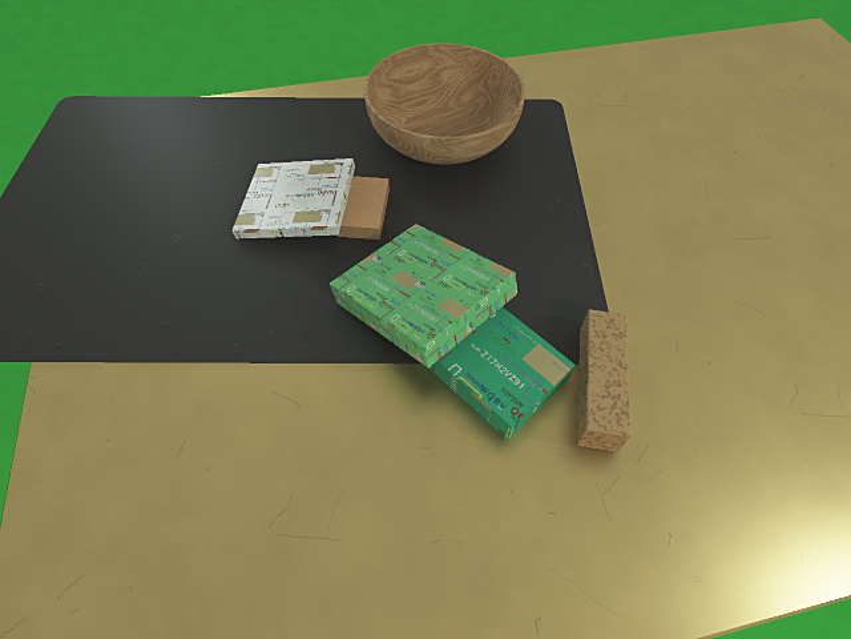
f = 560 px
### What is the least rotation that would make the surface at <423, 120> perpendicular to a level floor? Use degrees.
about 90°

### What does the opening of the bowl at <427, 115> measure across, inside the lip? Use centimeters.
about 15cm

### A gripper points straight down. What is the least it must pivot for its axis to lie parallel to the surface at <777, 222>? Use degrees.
about 90°

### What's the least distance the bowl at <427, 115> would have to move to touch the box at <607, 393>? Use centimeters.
about 19cm

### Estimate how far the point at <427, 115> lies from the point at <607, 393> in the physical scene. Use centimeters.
about 38cm

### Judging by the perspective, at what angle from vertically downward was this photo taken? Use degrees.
about 34°

